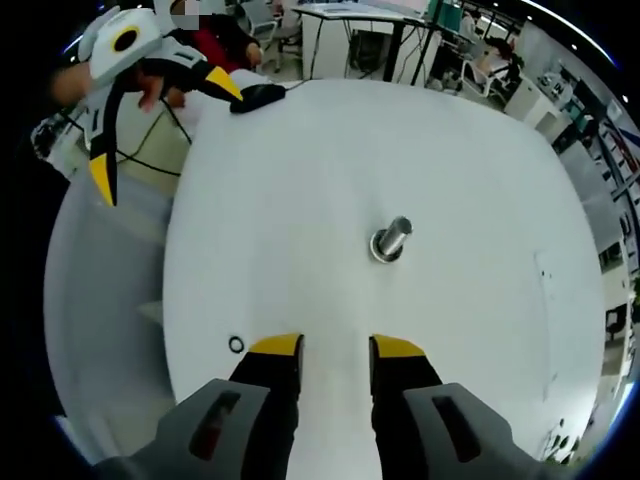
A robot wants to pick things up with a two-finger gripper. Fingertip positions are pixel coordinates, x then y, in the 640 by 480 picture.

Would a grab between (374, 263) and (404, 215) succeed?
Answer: Yes

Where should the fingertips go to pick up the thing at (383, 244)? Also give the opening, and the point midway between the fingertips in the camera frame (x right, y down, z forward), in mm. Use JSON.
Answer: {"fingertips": [[372, 227], [410, 253]], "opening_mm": 45, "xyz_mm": [60, -4, 195]}

